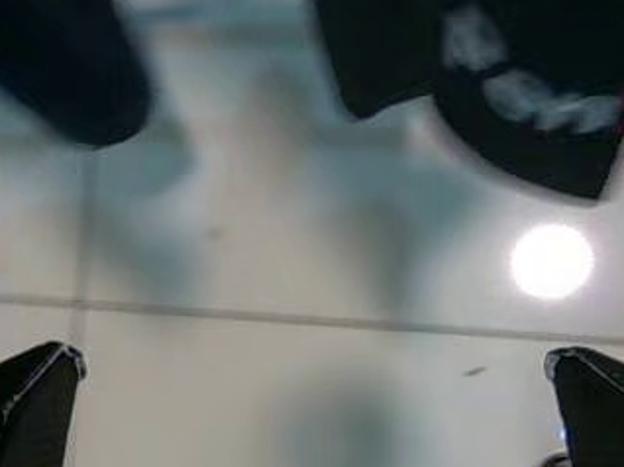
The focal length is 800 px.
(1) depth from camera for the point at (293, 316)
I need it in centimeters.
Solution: 71.0
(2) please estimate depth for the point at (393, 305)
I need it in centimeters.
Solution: 68.6
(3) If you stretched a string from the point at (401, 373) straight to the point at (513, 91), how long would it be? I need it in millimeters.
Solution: 376
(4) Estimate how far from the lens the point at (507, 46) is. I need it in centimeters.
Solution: 33.1
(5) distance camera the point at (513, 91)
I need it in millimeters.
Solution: 346
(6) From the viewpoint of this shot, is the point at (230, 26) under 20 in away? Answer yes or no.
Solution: No
